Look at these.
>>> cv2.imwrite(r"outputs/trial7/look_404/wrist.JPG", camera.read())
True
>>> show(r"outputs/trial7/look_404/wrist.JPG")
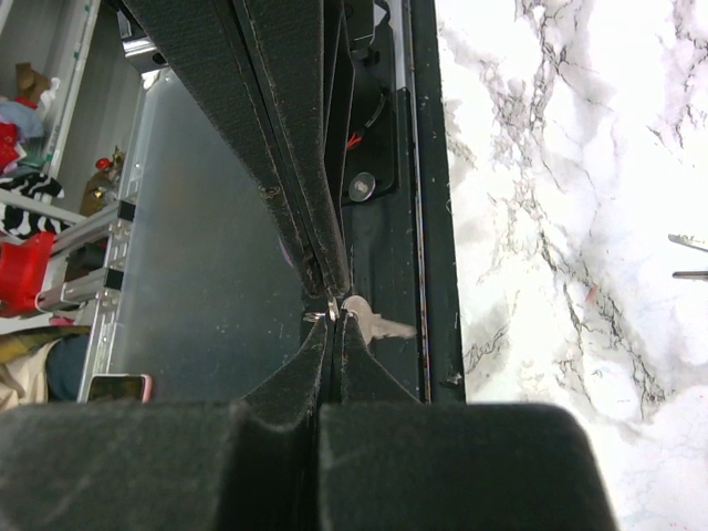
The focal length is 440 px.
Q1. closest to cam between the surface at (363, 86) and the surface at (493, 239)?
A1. The surface at (493, 239).

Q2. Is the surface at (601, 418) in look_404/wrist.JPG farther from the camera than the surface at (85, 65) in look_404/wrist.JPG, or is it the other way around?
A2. The surface at (85, 65) in look_404/wrist.JPG.

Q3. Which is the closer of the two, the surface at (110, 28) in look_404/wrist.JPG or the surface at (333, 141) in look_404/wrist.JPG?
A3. The surface at (333, 141) in look_404/wrist.JPG.

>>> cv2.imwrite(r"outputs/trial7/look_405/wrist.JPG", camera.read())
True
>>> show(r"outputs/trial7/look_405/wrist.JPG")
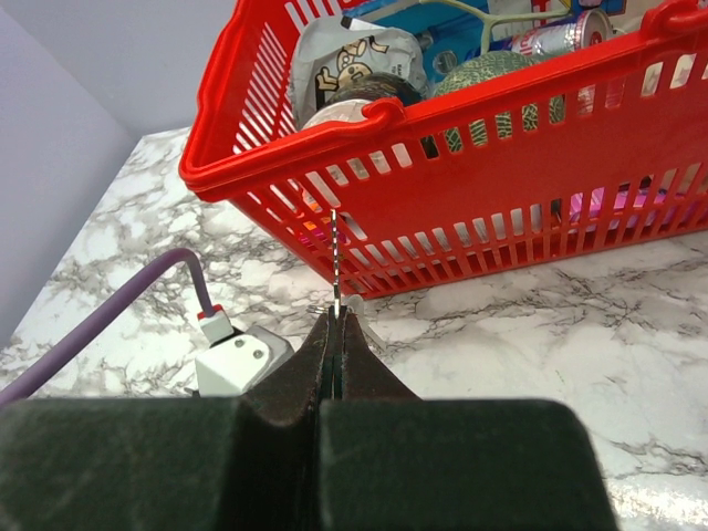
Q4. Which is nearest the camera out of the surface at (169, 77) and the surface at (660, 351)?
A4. The surface at (660, 351).

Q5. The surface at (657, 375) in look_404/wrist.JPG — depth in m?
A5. Around 0.245 metres.

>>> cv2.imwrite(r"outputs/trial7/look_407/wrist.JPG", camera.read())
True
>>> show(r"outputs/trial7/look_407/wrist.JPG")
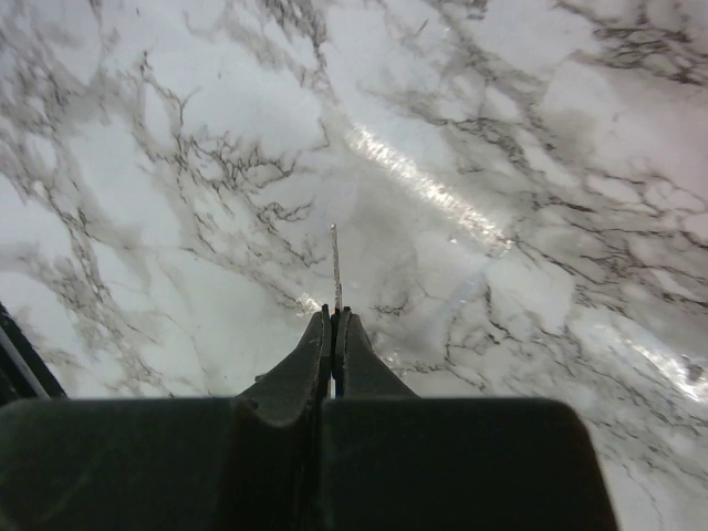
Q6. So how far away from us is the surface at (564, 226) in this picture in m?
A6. Around 0.205 metres.

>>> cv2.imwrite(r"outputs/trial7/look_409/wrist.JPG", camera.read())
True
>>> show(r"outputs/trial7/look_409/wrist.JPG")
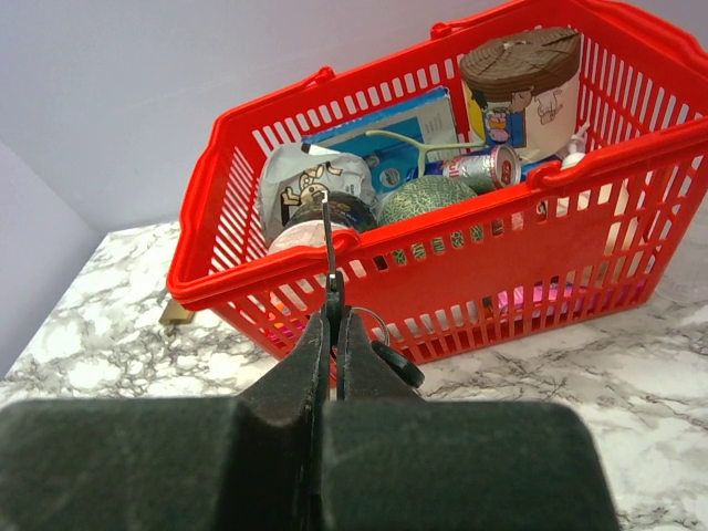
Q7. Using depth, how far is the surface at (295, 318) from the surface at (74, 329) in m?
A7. Around 0.590 metres.

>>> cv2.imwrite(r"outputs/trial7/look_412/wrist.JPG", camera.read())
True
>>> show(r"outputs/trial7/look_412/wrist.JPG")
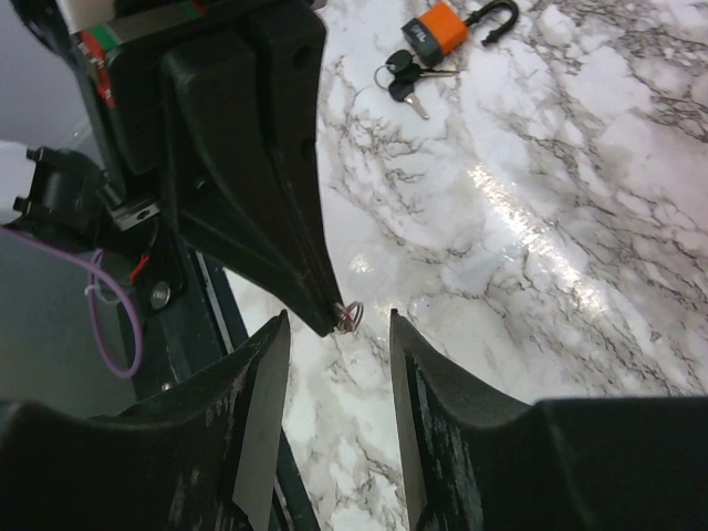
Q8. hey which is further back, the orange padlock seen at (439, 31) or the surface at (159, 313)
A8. The surface at (159, 313).

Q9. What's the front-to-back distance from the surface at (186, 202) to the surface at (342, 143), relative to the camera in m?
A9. Around 0.245 metres.

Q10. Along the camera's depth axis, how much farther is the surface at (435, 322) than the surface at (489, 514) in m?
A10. Around 0.282 metres.

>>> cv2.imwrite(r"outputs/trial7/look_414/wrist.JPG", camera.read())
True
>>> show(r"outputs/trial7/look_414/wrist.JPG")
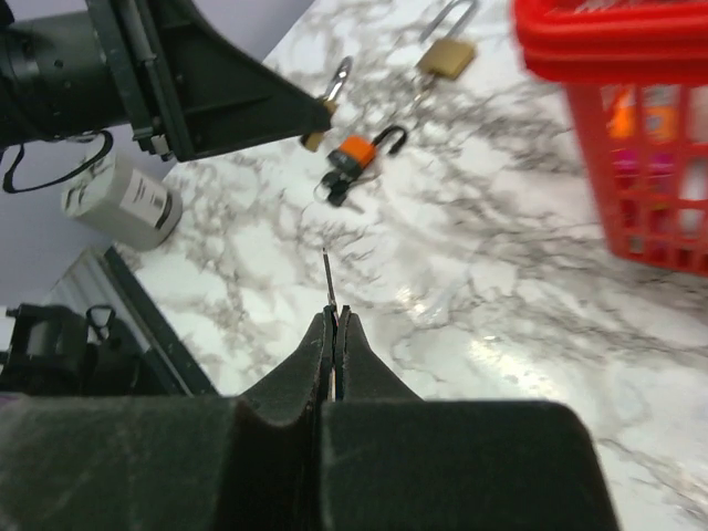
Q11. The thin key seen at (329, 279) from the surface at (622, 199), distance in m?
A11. Around 0.272 metres.

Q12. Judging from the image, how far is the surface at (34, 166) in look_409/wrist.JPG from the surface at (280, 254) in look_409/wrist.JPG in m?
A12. Around 0.822 metres.

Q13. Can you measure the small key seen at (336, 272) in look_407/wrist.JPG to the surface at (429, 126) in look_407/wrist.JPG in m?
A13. Around 0.092 metres.

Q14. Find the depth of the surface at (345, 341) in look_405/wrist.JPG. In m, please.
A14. Around 0.116 metres.

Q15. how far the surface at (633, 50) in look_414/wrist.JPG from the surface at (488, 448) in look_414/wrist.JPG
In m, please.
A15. Around 0.162 metres.

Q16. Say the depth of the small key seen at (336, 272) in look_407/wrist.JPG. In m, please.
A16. Around 0.238 metres.

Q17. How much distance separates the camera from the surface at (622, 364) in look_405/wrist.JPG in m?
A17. Around 0.350 metres.

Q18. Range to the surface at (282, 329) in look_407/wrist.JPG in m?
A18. Around 0.251 metres.

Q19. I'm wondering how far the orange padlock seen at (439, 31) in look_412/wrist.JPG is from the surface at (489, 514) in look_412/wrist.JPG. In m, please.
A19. Around 0.391 metres.

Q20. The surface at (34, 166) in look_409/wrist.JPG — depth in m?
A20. Around 0.858 metres.

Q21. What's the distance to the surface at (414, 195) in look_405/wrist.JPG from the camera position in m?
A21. Around 0.317 metres.

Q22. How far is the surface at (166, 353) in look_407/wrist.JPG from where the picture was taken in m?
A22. Around 0.277 metres.

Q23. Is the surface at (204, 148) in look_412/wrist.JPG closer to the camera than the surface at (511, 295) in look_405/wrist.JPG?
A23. Yep.

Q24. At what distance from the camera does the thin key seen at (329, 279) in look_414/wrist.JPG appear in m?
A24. Around 0.444 metres.

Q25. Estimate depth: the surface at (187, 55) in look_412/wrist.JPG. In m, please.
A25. Around 0.105 metres.

